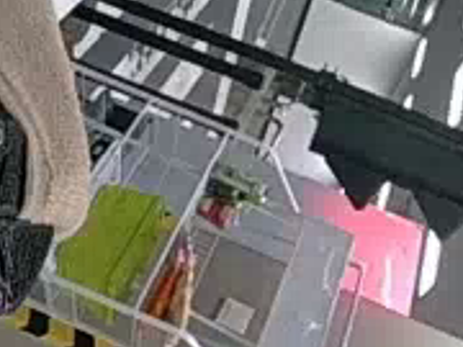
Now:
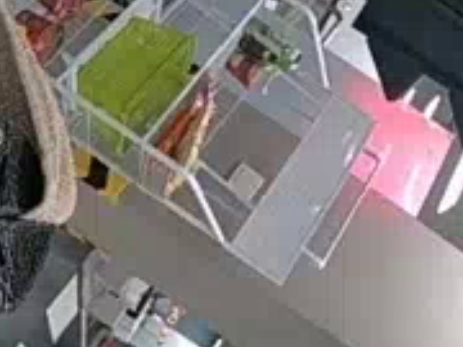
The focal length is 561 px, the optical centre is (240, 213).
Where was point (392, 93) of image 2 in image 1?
[358, 201]
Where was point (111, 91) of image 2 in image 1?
[91, 265]
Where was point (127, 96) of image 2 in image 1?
[107, 267]
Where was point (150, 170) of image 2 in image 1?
[144, 336]
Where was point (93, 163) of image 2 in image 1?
[78, 334]
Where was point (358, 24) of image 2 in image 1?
[316, 147]
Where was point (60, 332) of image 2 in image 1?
out of view
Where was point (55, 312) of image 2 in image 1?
out of view
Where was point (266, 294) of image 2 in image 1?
out of view
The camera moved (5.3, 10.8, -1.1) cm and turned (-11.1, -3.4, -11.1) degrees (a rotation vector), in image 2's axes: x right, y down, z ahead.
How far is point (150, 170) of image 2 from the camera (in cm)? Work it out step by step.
Same point in image 1: (144, 336)
Lens distortion: small
Corrected for the turn = (144, 336) rotated by (11.1, 3.4, 11.1) degrees = (169, 209)
Shift in y = 209 - 170 = 39 px
Pixels from centre = 209 - 213 = -4 px
Depth = (focal length * move down - pixels from centre * move ahead) / shift = (561 * 10.8 - (-4) * (-1.1)) / 39 = (6058.8 - 4.4) / 39 = 6054.4 / 39 = 155.2 cm
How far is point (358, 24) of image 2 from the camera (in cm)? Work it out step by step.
Same point in image 1: (316, 147)
Lens distortion: small
Corrected for the turn = (316, 147) rotated by (11.1, 3.4, 11.1) degrees = (377, 53)
Shift in y = 53 - 24 = 29 px
Pixels from centre = 53 - 213 = -160 px
Depth = (focal length * move down - pixels from centre * move ahead) / shift = (561 * 10.8 - (-160) * (-1.1)) / 29 = (6058.8 - 176) / 29 = 5882.8 / 29 = 202.9 cm
